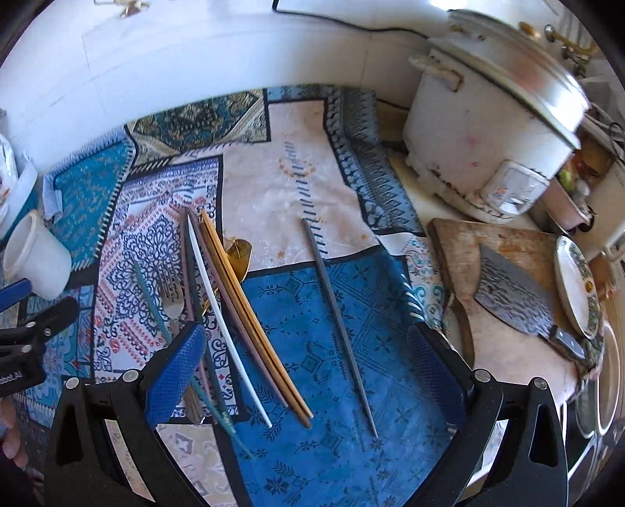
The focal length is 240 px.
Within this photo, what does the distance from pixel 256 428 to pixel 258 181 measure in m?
0.273

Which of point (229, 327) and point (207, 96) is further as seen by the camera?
point (207, 96)

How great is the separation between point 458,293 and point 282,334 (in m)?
0.188

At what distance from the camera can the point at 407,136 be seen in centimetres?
30.9

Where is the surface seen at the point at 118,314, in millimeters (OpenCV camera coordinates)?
(-203, 62, 199)

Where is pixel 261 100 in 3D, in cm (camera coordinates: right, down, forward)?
(-6.8, -24.7, 31.5)

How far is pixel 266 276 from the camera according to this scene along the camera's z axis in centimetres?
23.6

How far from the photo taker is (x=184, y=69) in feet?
0.799

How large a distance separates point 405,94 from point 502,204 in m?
0.254

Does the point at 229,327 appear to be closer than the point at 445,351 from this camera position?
No

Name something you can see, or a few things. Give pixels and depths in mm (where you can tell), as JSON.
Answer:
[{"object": "lone grey chopstick", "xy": [340, 324], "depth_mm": 214}, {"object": "cleaver", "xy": [516, 296]}, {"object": "white rice cooker", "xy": [488, 129], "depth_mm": 176}, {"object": "wooden board", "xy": [495, 354], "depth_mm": 183}, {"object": "plate", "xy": [574, 285]}, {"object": "chopsticks", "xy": [242, 312], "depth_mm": 209}]

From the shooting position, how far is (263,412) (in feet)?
0.564

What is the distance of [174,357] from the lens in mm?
79

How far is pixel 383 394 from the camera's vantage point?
0.186 m

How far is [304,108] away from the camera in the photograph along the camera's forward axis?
0.339 metres

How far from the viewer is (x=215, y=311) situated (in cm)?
20.6

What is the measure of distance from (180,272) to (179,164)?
0.182 meters

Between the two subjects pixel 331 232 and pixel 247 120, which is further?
pixel 247 120
